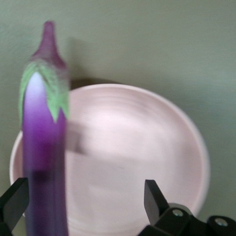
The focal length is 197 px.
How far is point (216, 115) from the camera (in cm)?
21.2
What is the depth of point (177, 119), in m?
0.189
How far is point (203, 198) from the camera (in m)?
0.239
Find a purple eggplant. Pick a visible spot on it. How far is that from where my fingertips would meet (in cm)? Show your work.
Where the fingertips would meet: pixel (86, 190), depth ~ 16.4 cm
Purple eggplant: pixel (42, 144), depth ~ 14.2 cm
Ahead = object depth - fingertip depth = 14.2 - 16.4 = -2.2 cm
Right of the fingertips ~ -3.0 cm
Down from the fingertips ~ -4.2 cm
Straight-line distance = sqrt(ahead**2 + right**2 + down**2) = sqrt((-2.2)**2 + (-3.0)**2 + (-4.2)**2) = 5.6 cm
